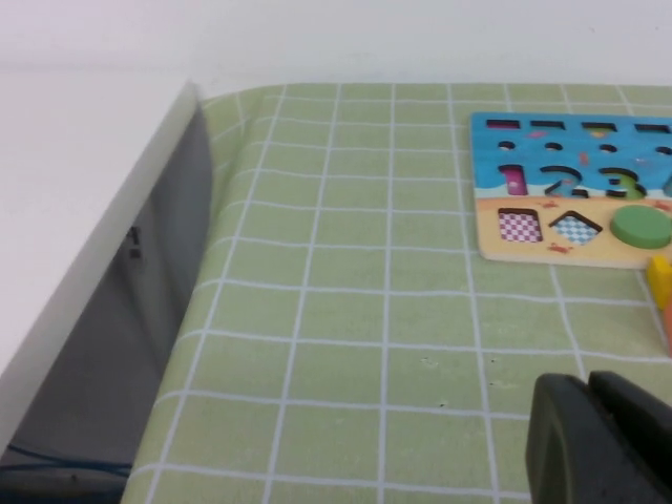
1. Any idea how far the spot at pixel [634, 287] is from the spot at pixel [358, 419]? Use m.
0.177 meters.
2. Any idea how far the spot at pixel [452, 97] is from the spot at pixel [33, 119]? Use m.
0.343 meters.
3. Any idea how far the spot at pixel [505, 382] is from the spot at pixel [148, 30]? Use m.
0.437 meters.
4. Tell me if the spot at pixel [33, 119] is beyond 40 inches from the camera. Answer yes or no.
No.
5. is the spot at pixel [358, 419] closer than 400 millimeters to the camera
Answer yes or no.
Yes.
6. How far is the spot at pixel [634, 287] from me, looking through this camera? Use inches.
14.0 inches.
